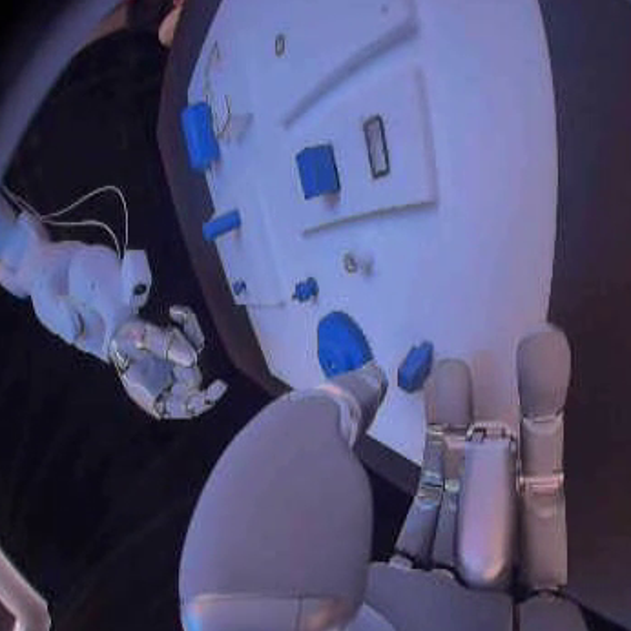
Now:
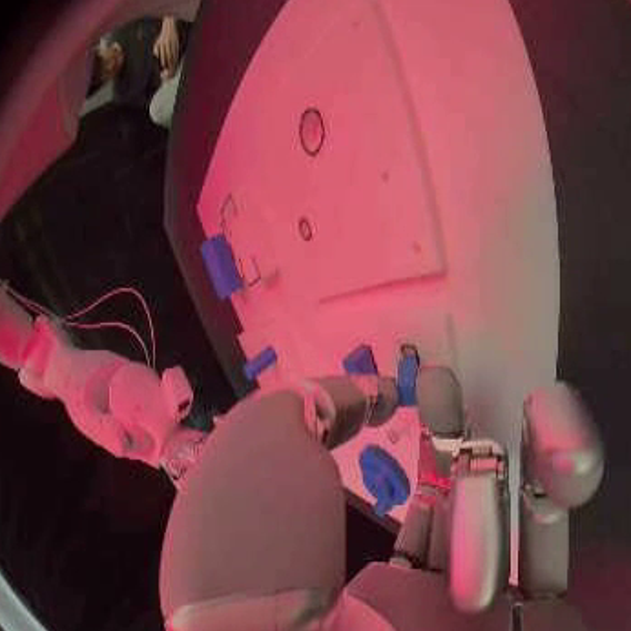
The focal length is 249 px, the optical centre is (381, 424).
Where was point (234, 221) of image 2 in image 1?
[216, 75]
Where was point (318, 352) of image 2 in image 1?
[280, 194]
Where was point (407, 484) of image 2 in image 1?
[370, 359]
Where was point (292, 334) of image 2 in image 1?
[258, 185]
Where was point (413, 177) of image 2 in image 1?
out of view
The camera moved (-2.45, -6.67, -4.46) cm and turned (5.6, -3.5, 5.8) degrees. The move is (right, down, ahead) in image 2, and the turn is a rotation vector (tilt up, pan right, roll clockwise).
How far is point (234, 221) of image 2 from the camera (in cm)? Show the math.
Match in image 1: (216, 75)
Lens distortion: too large to triangulate
Estimated depth ≈ 16.9 cm
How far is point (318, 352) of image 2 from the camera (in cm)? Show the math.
Match in image 1: (280, 194)
Lens distortion: too large to triangulate
Estimated depth ≈ 21.2 cm
